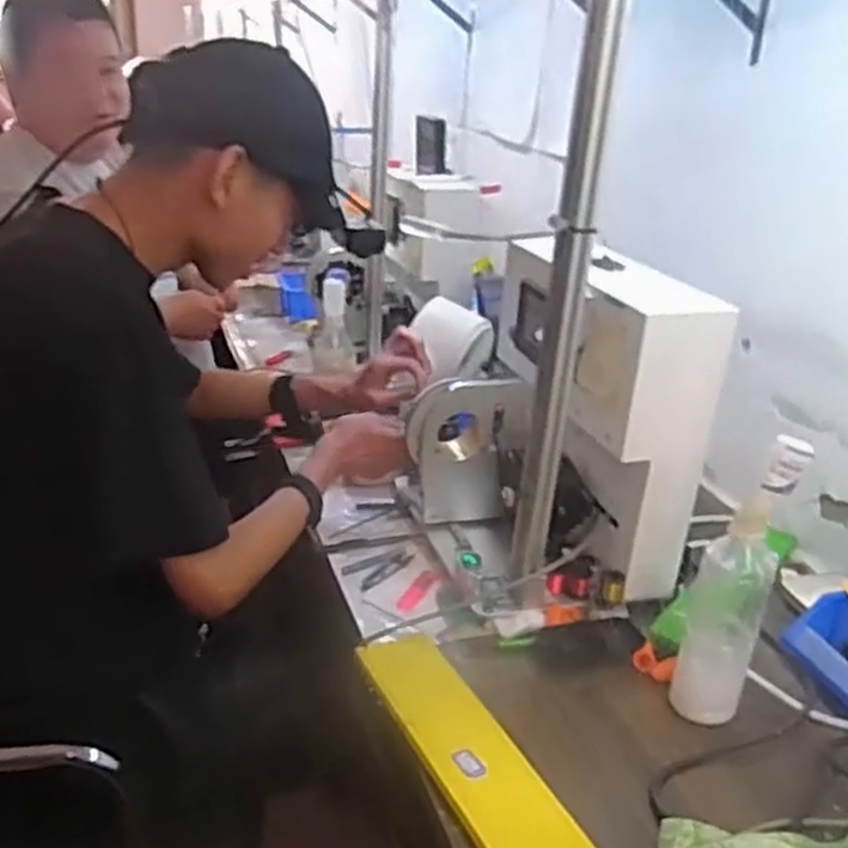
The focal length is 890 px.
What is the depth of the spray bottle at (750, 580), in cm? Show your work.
Endpoints: (783, 434), (695, 724)
Physical size ≈ 27.7 cm
Size in the image = √((783 − 695)² + (724 − 434)²) = 303 px
Distance = focal length × physical size ÷ size in the image = 890 × 27.7 ÷ 303 = 81.4 cm
